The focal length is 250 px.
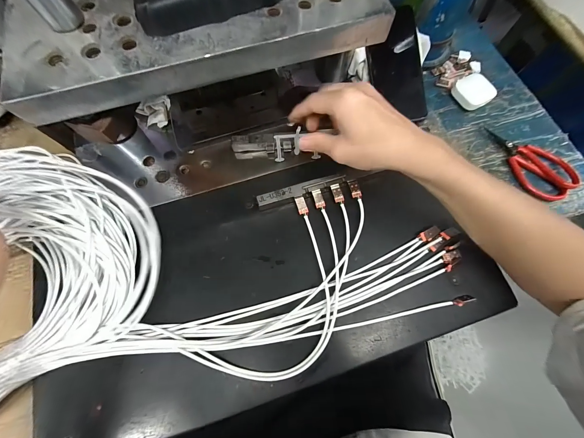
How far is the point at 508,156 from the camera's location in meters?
0.340

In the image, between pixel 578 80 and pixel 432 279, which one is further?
pixel 578 80

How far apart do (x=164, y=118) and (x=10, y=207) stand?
0.198 meters

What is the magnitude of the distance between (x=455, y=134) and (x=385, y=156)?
0.198m

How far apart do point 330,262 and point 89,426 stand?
1.016 ft

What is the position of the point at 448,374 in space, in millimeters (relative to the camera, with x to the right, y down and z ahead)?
(578, 573, 903)

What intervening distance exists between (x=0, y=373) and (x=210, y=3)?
0.381 meters

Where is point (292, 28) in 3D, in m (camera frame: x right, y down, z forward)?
(0.000, -0.139, 0.179)

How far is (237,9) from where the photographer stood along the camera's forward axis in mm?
179

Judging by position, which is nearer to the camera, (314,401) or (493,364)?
(314,401)

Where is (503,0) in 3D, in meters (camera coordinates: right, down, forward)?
(0.845, -0.874, 0.983)

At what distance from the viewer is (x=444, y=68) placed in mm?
385

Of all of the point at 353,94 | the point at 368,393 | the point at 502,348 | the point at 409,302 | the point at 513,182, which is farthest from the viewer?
the point at 502,348

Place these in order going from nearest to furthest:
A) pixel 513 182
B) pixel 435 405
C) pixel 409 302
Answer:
1. pixel 409 302
2. pixel 513 182
3. pixel 435 405

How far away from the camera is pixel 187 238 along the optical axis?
0.318 metres

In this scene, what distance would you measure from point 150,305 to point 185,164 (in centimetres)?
18.7

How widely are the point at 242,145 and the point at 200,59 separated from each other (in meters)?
0.165

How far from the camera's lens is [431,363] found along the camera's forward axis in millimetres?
535

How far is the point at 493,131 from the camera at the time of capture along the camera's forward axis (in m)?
0.358

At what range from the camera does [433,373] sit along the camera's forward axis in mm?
522

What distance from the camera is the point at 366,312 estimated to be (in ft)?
0.930

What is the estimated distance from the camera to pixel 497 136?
13.78 inches

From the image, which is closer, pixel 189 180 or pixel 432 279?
pixel 432 279
